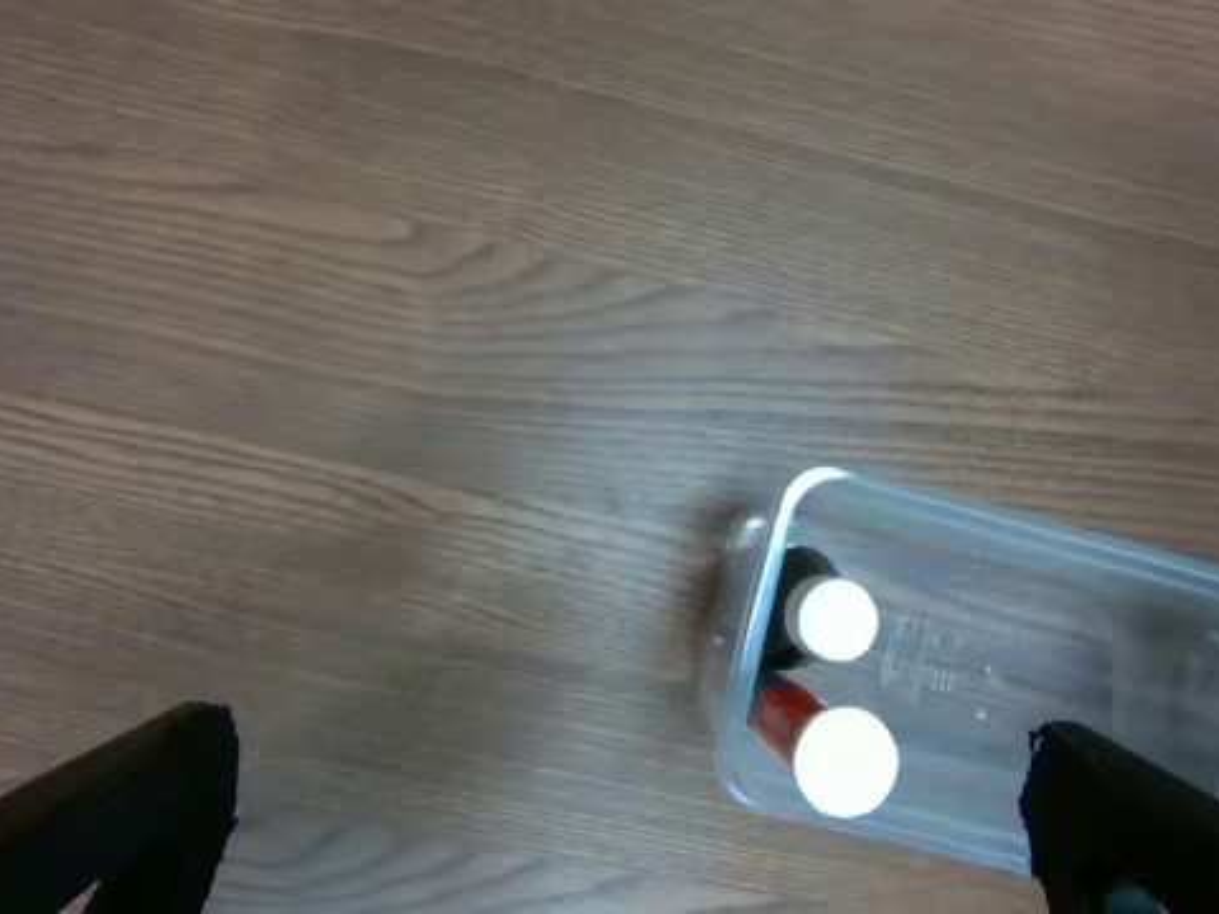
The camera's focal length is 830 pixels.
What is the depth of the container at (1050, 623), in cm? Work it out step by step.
Real size: about 17.5 cm
Edge pixels: (980, 861), (1059, 525)
Size in the image = sqrt((1059 - 980)^2 + (861 - 525)^2) = 345 px
Depth = focal length * real size / size in the image = 830 * 17.5 / 345 = 42.1 cm
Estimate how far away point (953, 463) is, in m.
0.428
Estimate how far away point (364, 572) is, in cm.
38.3
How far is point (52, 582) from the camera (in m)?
0.365
